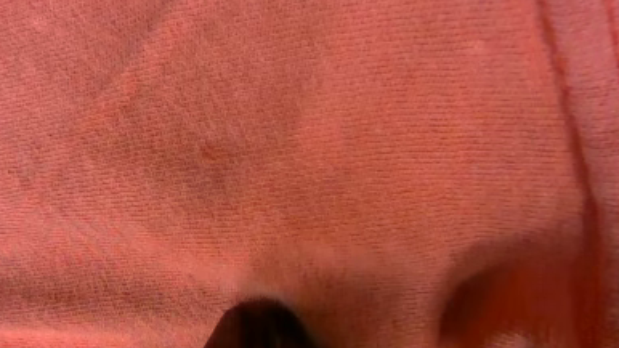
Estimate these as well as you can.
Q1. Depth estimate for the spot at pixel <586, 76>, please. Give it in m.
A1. ~0.081 metres

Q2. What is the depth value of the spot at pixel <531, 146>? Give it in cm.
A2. ~8.5 centimetres

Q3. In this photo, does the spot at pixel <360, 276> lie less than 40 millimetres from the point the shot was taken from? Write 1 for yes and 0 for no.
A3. 0

